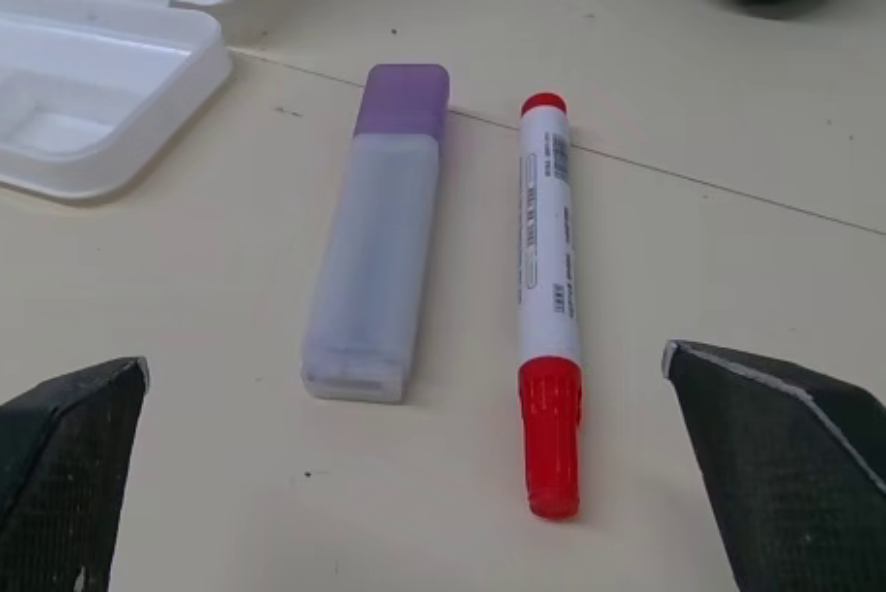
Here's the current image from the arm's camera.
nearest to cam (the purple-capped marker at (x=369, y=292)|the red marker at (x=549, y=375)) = red marker
